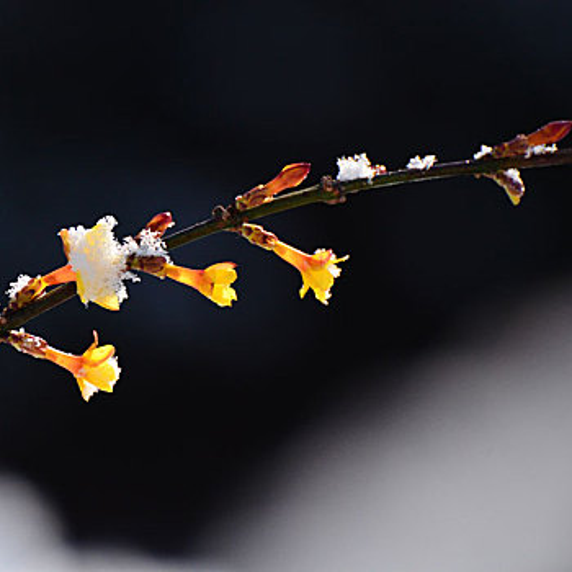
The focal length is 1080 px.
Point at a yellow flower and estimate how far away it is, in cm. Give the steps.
Location: (89, 366)
Endpoints: (43, 352), (116, 376)
Size in pixels = sqrt((116 - 43)^2 + (376 - 352)^2) = 77 px
True size: about 1.7 cm
Distance = focal length * true size / size in pixels = 1080 * 1.7 / 77 = 23.8 cm
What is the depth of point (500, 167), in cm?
22.3
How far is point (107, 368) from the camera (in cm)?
23.6
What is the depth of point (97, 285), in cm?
21.5
